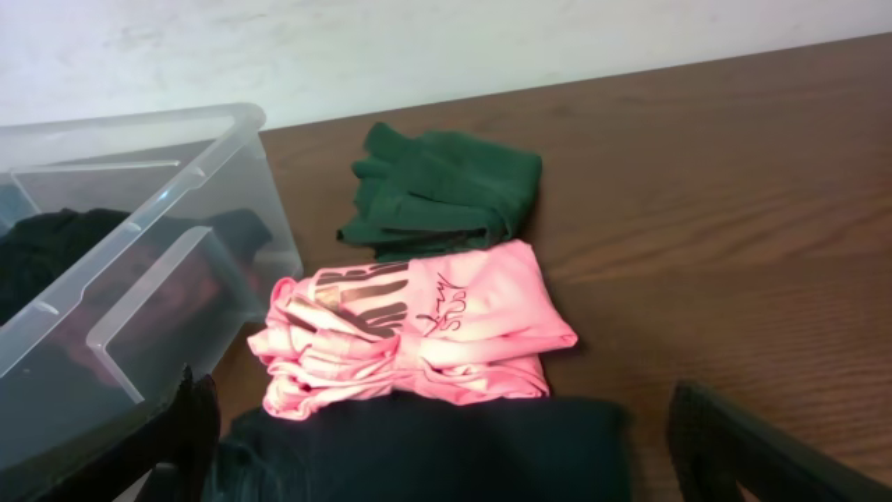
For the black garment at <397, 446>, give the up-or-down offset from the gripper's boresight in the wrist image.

110 mm down.

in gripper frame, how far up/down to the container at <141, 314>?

57 mm down.

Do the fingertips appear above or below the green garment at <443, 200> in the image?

Below.

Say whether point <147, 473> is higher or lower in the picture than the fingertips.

Lower.

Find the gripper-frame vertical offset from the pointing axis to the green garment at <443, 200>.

33 mm down.

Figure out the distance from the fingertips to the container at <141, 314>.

210 mm.

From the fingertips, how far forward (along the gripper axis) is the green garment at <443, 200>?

243 mm.

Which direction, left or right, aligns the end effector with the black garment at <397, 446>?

Left.

